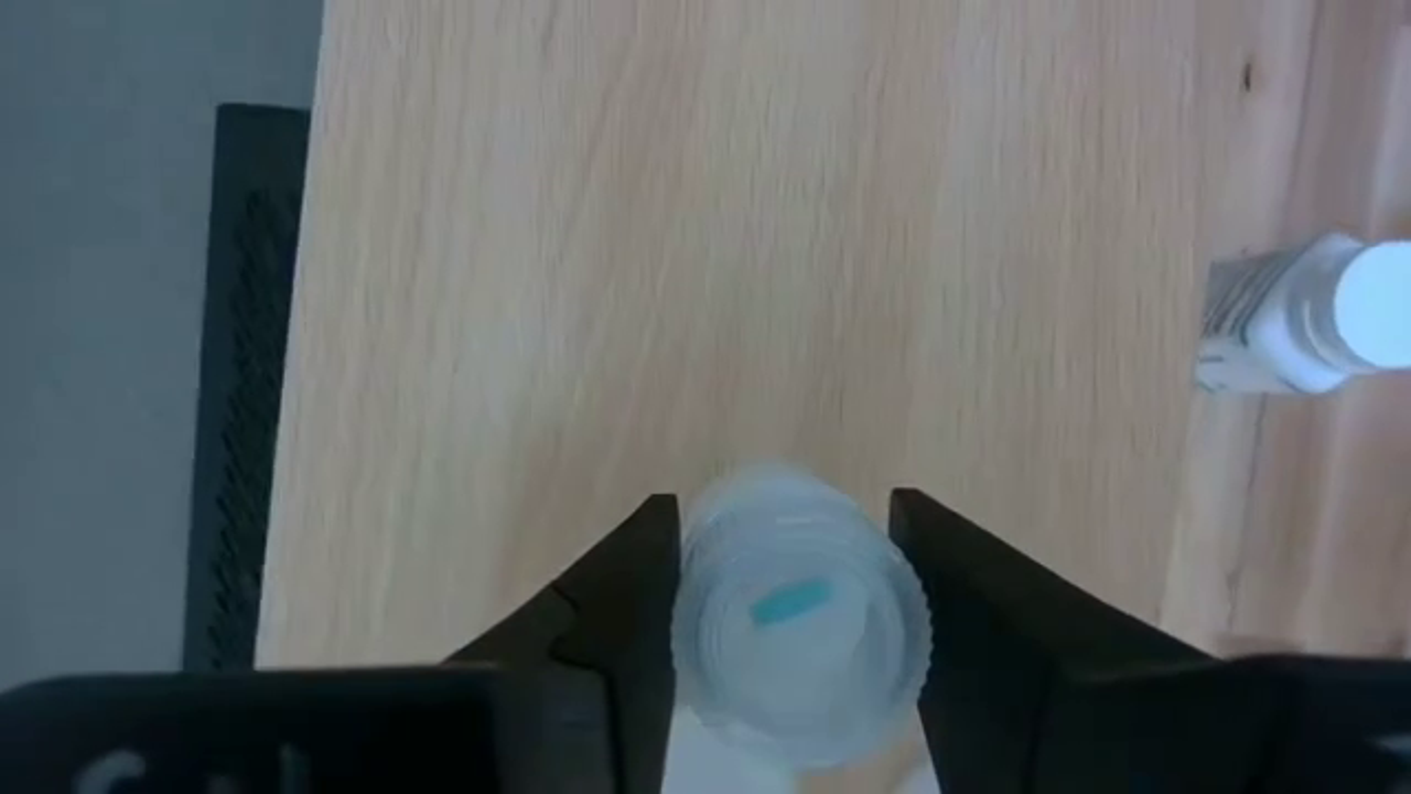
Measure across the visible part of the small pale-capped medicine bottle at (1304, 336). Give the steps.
Actual size ≈ 4.8 cm
Edges: (1304, 248), (1304, 391)
Apparent size = 391 − 248 = 143 px
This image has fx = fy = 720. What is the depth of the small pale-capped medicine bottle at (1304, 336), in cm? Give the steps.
Distance = focal length × actual size / apparent size = 720 × 4.8 / 143 = 24.2 cm
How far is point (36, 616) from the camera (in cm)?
108.8
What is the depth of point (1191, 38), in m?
0.15
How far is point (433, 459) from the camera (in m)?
0.15
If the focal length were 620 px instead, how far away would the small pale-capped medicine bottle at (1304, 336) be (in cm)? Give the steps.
Distance = focal length × actual size / apparent size = 620 × 4.8 / 143 = 20.8 cm
